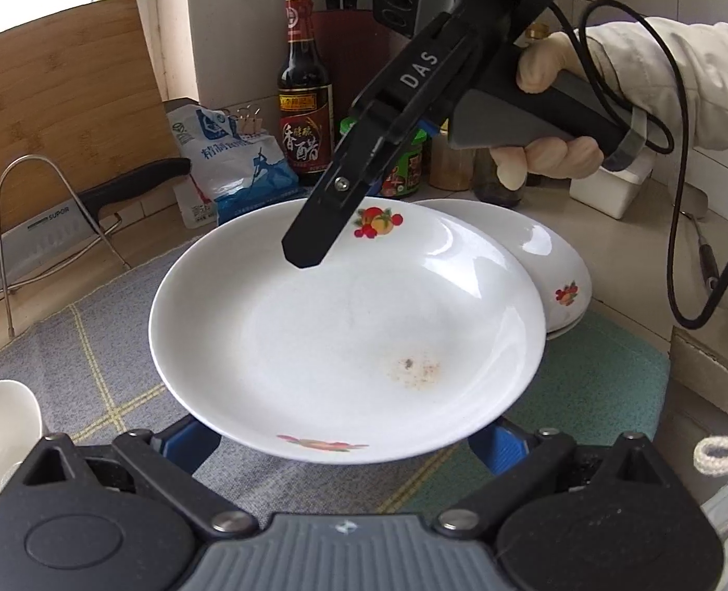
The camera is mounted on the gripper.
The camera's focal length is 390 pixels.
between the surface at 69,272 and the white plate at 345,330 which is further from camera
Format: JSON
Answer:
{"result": "surface at 69,272"}
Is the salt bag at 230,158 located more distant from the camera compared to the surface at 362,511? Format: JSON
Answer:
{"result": true}
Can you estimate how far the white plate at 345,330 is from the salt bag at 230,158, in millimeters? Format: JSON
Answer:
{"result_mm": 304}
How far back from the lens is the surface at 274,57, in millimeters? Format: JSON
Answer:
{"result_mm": 463}
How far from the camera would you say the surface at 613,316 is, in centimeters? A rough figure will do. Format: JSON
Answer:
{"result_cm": 29}
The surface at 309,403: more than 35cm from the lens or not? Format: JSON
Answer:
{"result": false}
